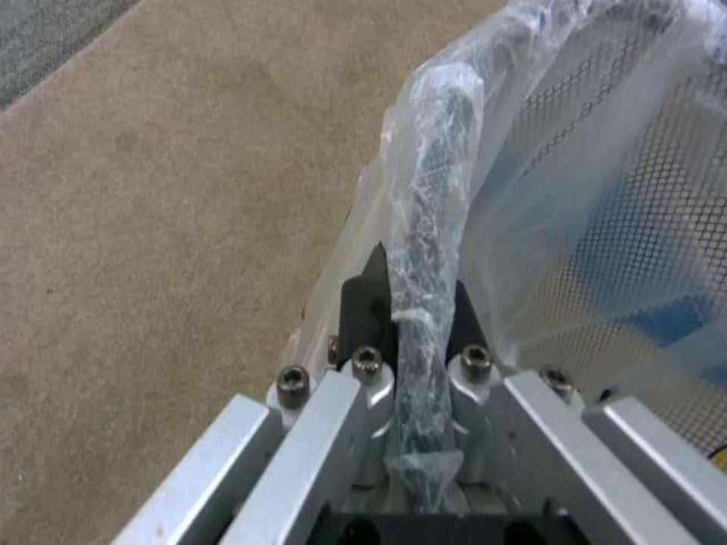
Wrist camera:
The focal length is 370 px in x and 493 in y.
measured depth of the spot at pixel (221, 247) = 39.4 cm
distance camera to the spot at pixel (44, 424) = 31.3 cm
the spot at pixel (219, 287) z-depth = 37.9 cm
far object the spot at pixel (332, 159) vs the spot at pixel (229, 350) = the spot at pixel (332, 159)
